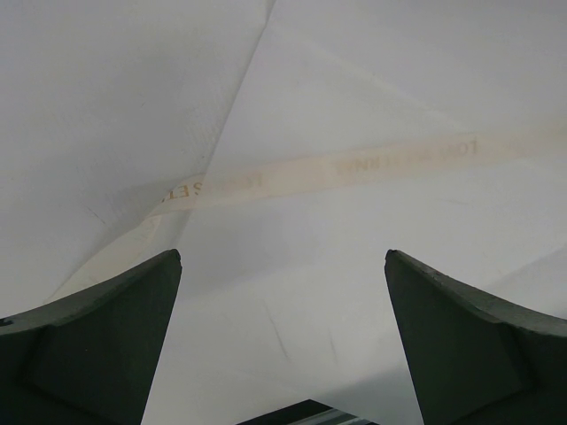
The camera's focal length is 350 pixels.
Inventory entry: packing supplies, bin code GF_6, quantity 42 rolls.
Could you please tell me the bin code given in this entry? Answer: The bin code is GF_6.
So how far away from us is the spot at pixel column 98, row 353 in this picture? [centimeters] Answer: 8.5 cm.
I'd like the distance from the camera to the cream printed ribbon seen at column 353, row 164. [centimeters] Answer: 25.3 cm or so.
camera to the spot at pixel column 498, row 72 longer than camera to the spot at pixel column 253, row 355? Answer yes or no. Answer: no
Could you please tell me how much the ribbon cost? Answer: Sorry, the photo can't show that.
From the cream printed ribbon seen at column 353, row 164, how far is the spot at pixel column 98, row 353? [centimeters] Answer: I get 20.6 cm.
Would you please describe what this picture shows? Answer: A pale ribbon with faint lettering lies across a whitish, creased surface, with two dark gripper fingers at the lower corners and a dark striped object at the bottom edge.
